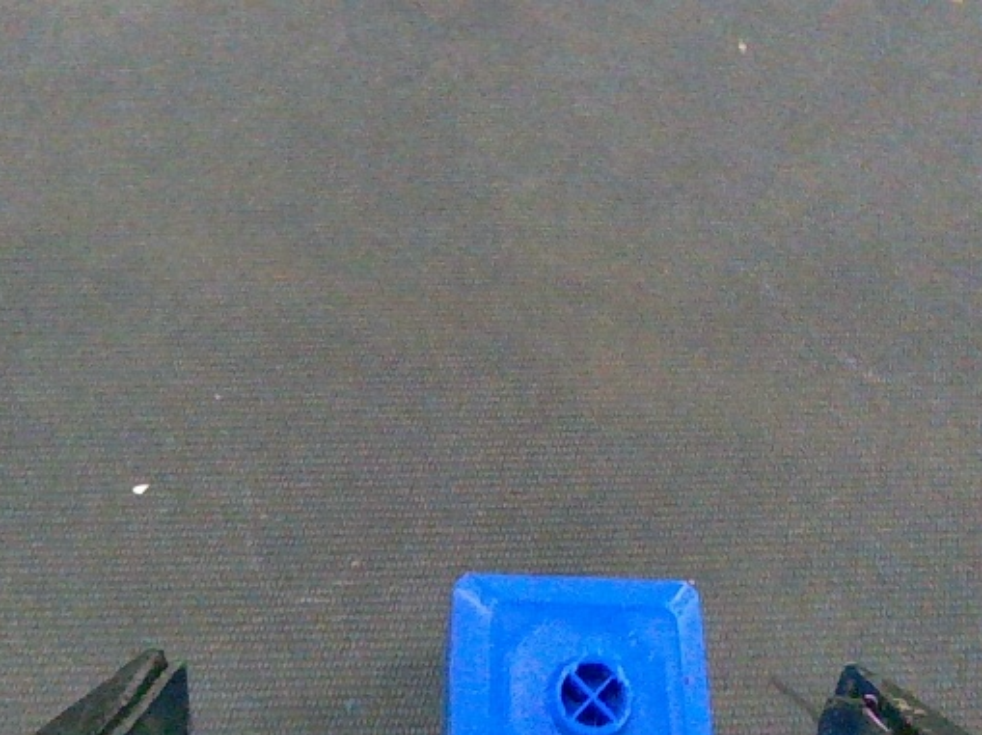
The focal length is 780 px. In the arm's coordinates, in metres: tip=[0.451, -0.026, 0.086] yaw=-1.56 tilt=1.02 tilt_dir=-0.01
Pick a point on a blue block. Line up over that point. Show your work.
Blue block: pixel (583, 712)
Going straight down, the gripper lands at: (496, 710)
Gap right in the picture ≈ 0.014 m
Gap up in the picture ≈ -0.001 m
Picture right, in the arm's axes = (cos(yaw), sin(yaw)) = (cos(-1.56), sin(-1.56)) = (0.011, -1.000)
Picture up, in the arm's axes = (-sin(yaw), cos(yaw)) = (1.000, 0.011)
Move = gap right × picture right + gap up × picture up = 0.014 × (0.011, -1.000) + (-0.001) × (1.000, 0.011) = (-0.001, -0.014) m
Goal = tip + move = (0.451, -0.026) + (-0.001, -0.014) = (0.450, -0.040) m
Distance to move = √((-0.001)² + (-0.014)²) = 0.014 m
Lined up before moving (within 0.02 m)? 0.014 < 0.02, so yes
